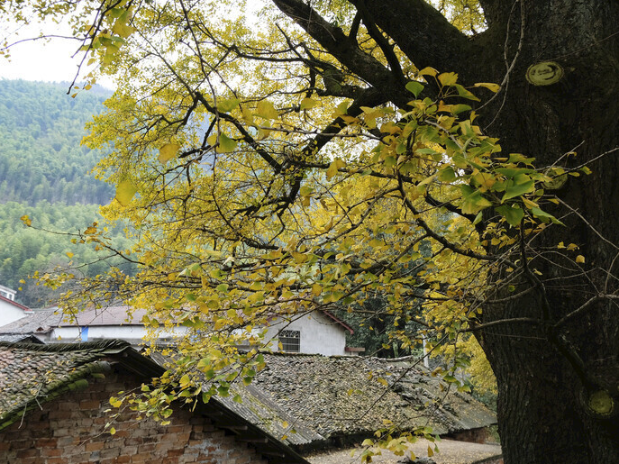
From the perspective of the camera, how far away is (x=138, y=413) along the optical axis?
5.27 metres

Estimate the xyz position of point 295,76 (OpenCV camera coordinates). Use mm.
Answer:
(-165, -1786, 5772)

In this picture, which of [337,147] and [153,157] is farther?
[337,147]

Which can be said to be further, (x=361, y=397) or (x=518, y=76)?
(x=361, y=397)

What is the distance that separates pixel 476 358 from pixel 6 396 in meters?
17.2

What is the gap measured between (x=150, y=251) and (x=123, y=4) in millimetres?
2218

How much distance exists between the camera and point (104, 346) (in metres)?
5.16

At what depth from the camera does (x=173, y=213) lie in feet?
16.6

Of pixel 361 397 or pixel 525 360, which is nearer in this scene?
pixel 525 360

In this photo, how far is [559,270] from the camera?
12.0 feet

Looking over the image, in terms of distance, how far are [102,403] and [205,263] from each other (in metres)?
2.82

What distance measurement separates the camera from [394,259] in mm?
3214

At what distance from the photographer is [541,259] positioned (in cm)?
381

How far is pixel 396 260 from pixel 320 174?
2.34 metres

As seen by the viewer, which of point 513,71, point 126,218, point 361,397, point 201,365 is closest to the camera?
point 201,365

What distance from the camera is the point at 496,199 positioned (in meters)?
1.86

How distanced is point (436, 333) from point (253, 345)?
2824 mm

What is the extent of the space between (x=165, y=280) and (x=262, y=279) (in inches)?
45.3

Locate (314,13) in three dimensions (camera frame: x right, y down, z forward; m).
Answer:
(0.04, -2.04, 4.68)

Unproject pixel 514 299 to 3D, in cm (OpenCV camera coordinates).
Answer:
(146, 48, 385)

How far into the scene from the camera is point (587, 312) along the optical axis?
3.57 meters

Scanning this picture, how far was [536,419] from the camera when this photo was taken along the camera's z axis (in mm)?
3625

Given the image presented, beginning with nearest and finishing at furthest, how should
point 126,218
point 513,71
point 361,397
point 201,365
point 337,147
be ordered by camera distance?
point 201,365, point 513,71, point 126,218, point 337,147, point 361,397
